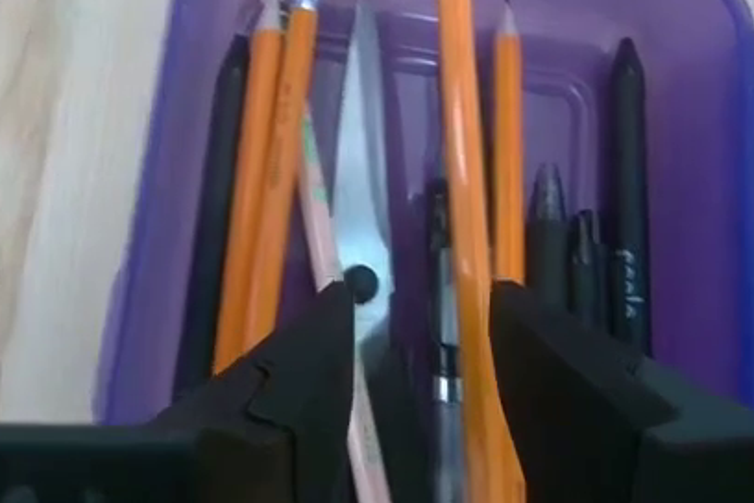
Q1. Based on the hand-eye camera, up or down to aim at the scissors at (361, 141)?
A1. up

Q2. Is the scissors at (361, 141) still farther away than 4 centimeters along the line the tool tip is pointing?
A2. yes

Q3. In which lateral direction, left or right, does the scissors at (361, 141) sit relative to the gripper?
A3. left

